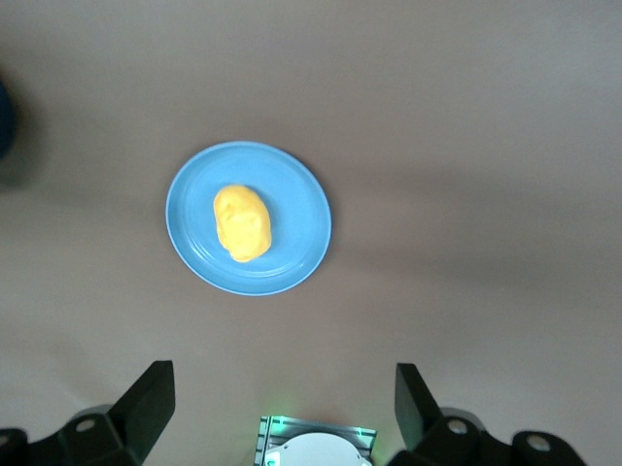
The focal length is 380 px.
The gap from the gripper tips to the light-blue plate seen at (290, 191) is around 30.0 cm.
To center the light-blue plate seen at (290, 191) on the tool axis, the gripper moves 1.4 cm left and 7.7 cm up.
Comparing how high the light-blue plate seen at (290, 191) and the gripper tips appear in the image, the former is higher.
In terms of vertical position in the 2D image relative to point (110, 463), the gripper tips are further up.
